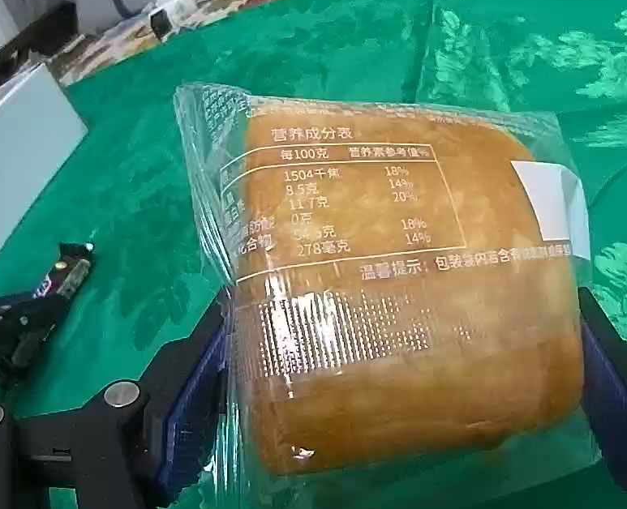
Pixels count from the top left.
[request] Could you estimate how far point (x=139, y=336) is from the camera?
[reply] 0.228 m
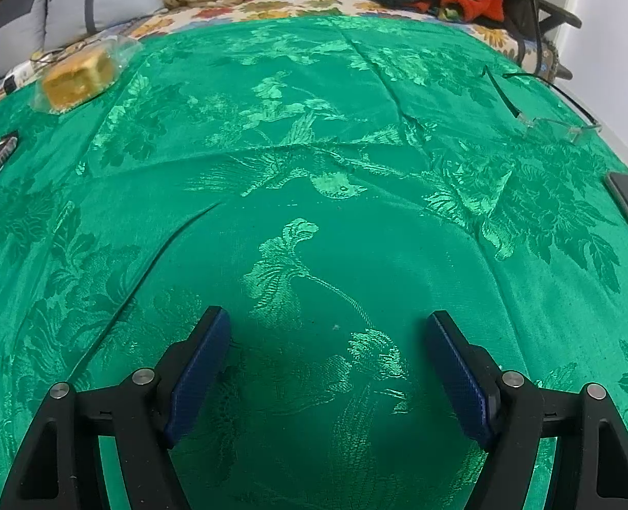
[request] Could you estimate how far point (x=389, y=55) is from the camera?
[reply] 0.276 m
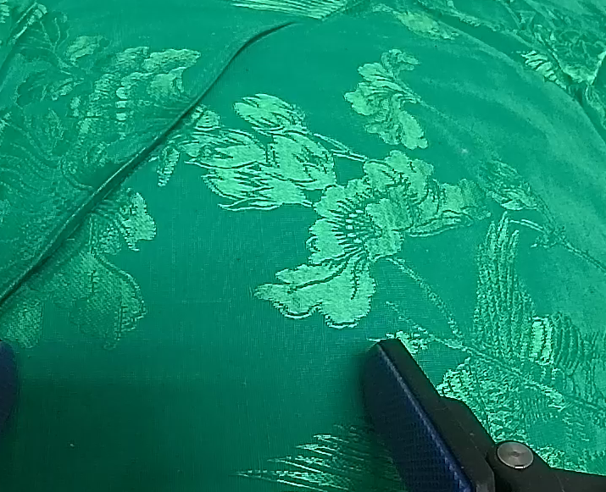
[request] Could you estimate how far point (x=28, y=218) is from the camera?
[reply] 0.128 m
